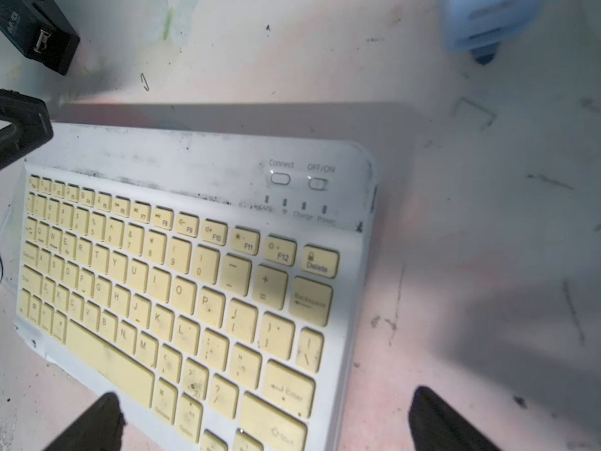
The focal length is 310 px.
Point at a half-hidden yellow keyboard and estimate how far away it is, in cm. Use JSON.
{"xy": [189, 301], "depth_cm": 14.8}
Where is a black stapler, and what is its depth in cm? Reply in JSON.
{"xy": [16, 2], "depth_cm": 20.5}
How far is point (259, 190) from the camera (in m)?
0.128
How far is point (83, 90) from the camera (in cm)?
22.5
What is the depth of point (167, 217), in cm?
15.5
